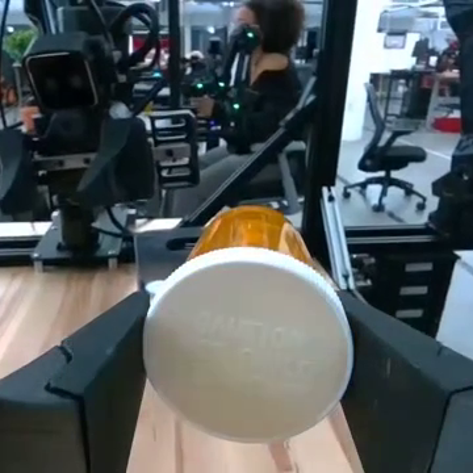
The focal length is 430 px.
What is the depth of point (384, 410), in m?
0.076
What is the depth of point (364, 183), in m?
3.799
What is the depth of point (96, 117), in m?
0.317
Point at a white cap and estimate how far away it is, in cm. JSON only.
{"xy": [247, 334], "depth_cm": 8.9}
